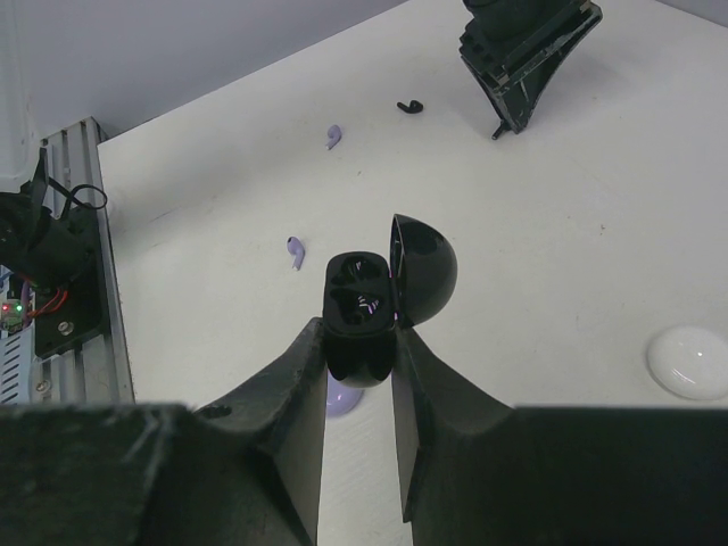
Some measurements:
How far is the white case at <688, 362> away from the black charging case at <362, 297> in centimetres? About 25.6 centimeters.
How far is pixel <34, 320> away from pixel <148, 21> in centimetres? About 43.4 centimeters.
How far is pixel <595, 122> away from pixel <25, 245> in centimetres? About 55.2 centimeters.
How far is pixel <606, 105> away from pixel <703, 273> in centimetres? About 21.1 centimeters.
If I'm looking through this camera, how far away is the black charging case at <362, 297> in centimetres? About 13.5 centimeters.
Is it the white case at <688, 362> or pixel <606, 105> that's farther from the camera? Pixel <606, 105>.
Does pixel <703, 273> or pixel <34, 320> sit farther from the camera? Pixel <34, 320>.
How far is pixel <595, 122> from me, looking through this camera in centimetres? About 43.7 centimeters.
